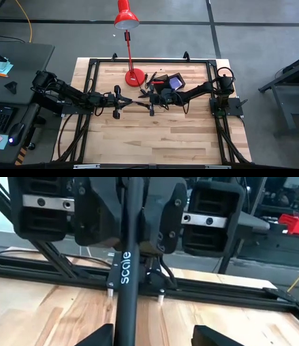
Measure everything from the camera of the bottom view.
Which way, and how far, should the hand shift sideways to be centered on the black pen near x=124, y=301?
Left by 1.5 centimetres
